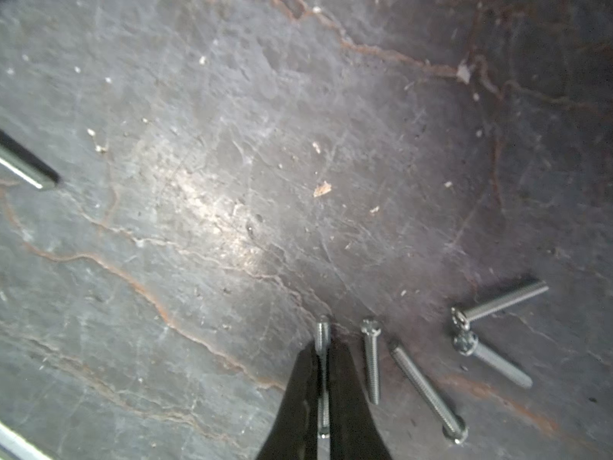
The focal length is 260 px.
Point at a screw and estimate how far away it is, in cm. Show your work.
Position in the image: (454, 427)
Opposite edges: (396, 341), (463, 441)
Apparent span = sqrt((463 - 396)^2 + (441 - 341)^2) = 120 px
True span: about 4.9 cm
Distance = focal length * true span / apparent span = 260 * 4.9 / 120 = 10.6 cm
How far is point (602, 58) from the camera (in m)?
0.080
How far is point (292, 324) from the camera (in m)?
0.098
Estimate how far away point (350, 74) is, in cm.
8.1
